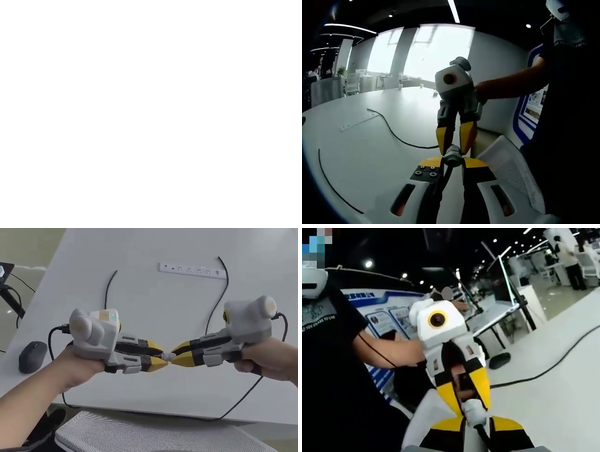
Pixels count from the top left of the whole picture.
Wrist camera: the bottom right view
Along the camera's viewing axis, the spot at <523, 363> is 40.4 cm out.
The estimated depth of the spot at <531, 360> from the camera is 39.0 cm.
The distance between the lens and the spot at <472, 323> is 78.8 cm.
The z-distance from the camera to the spot at <492, 347> is 170.2 cm.
The 3D distance between the spot at <531, 360> and the spot at <400, 322> comes to 253.1 cm.
